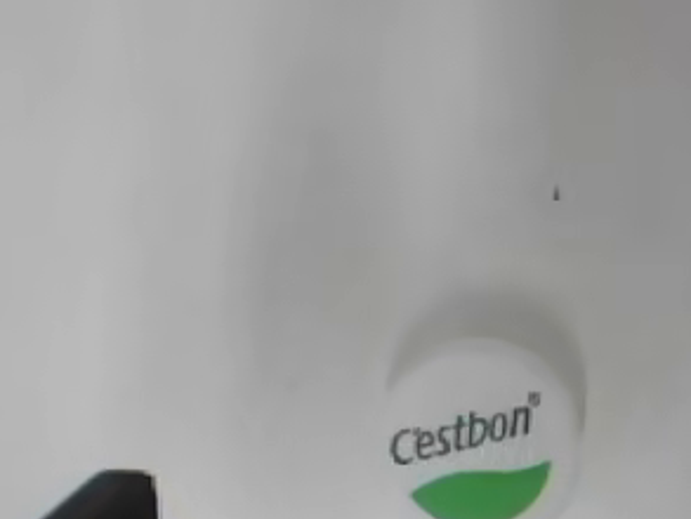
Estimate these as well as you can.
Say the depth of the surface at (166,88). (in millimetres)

174 millimetres

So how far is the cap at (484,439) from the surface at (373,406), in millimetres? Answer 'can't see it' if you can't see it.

18 millimetres

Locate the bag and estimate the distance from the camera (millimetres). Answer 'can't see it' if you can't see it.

can't see it

